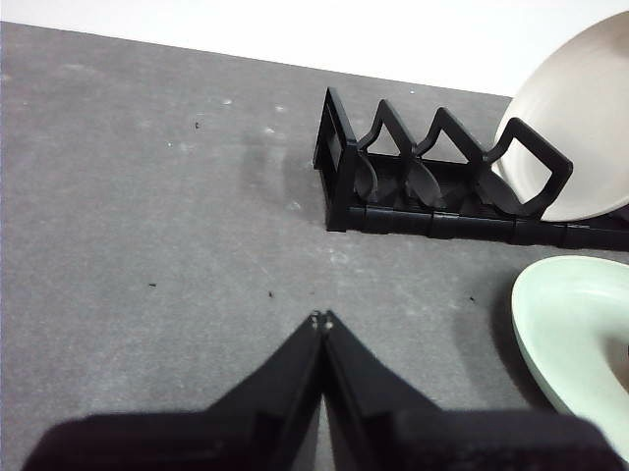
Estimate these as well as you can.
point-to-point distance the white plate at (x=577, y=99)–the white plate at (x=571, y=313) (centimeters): 22.5
